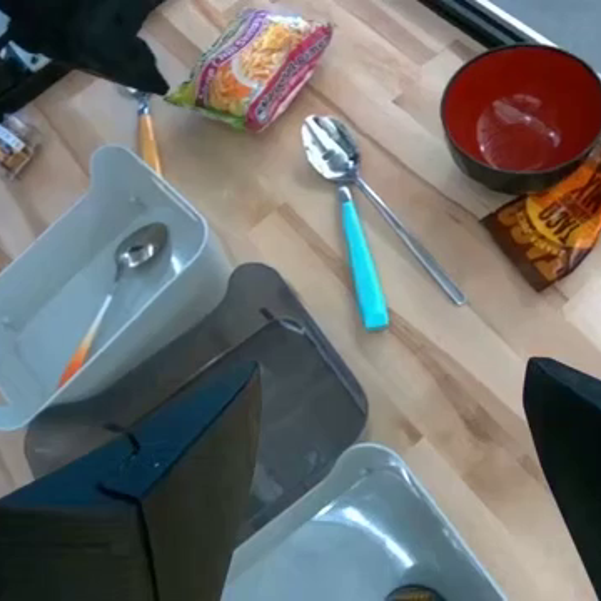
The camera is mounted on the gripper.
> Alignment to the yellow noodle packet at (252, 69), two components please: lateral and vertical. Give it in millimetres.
Left 94mm; up 74mm.
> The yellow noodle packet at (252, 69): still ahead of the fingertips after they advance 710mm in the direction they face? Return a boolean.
False
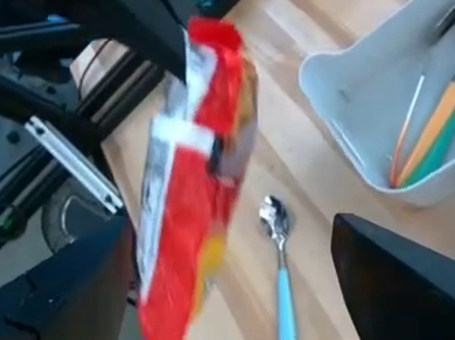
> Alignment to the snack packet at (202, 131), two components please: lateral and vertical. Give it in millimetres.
Left 9mm; up 17mm.
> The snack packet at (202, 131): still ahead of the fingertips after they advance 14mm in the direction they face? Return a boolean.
True
